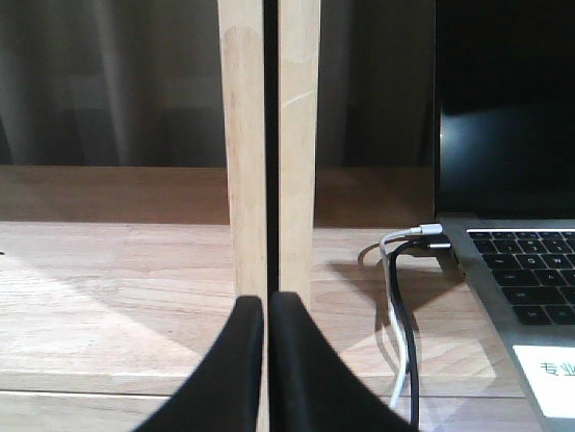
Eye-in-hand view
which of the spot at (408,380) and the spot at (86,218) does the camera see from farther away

spot at (86,218)

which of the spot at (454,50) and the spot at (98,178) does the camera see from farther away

spot at (98,178)

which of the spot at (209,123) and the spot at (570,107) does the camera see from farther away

spot at (209,123)

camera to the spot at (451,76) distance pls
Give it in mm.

437

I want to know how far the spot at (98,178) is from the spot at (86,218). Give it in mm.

83

